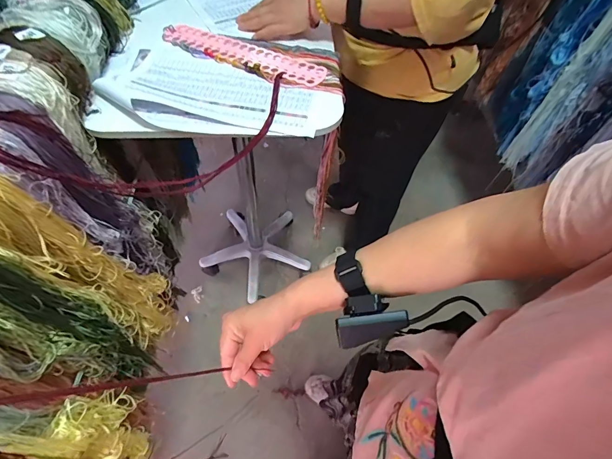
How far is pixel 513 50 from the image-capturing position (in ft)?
3.567

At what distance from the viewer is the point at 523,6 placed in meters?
1.038

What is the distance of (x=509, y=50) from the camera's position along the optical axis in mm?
1074

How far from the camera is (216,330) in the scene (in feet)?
4.021

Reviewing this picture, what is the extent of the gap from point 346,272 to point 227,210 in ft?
3.652

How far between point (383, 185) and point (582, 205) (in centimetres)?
78.2

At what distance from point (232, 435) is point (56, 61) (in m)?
1.049

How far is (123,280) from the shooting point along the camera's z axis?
1.717ft

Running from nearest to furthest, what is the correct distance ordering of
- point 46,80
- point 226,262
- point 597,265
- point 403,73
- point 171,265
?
point 597,265 → point 46,80 → point 403,73 → point 171,265 → point 226,262

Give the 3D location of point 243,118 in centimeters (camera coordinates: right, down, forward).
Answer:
(-8.9, -15.9, 51.2)

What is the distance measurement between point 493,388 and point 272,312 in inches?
8.39

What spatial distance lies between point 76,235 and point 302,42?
443mm

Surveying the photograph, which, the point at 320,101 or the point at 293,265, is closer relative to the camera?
the point at 320,101

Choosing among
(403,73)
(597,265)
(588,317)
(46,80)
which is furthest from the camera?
(403,73)

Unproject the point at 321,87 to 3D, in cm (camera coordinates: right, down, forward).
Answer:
(2.4, -21.6, 54.6)

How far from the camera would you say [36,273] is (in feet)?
1.227

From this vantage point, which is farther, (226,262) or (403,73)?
(226,262)

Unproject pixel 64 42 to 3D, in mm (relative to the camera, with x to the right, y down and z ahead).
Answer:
(-311, -242, 464)

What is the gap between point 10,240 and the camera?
1.154ft

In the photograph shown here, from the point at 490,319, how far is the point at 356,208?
1167 millimetres

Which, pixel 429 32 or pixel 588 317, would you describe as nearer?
pixel 588 317

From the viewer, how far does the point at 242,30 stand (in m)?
0.618

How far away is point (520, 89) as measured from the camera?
1.071 metres
